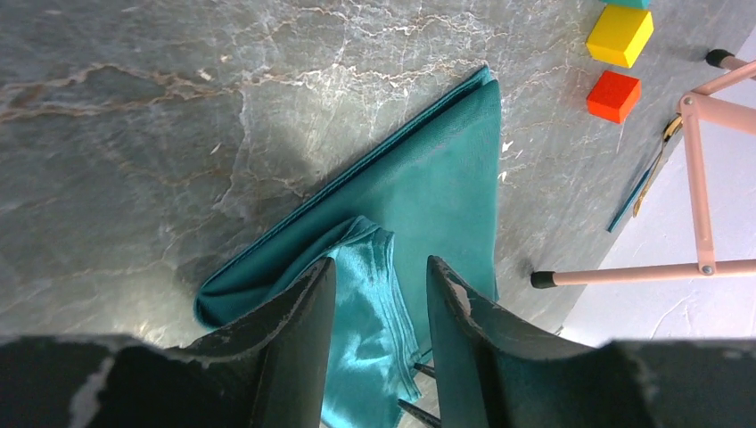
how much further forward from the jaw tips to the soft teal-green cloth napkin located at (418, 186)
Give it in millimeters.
51 mm

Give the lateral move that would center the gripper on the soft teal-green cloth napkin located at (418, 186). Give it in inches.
right by 0.8 in

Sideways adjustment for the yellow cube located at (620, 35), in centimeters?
right by 14.4 cm

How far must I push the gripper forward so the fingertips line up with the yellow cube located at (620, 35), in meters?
0.146 m

